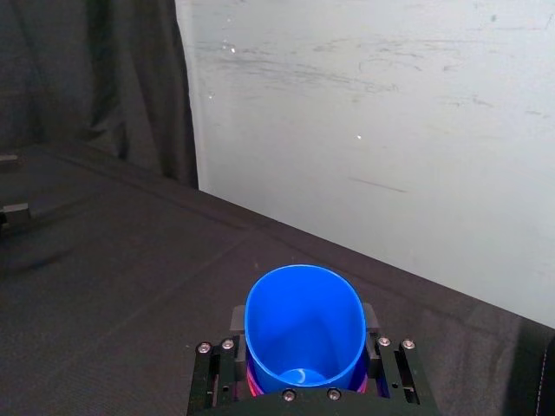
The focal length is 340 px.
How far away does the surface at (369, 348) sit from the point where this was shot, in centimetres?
Estimated at 15.4 centimetres.
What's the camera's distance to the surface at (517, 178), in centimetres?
Estimated at 53.0 centimetres.
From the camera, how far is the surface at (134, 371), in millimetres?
269 millimetres or so.
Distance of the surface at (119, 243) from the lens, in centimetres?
The surface at (119, 243) sits about 41.7 centimetres away.
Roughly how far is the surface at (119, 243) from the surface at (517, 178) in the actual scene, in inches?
Roughly 23.1 inches.
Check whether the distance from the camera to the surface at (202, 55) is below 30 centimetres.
No.
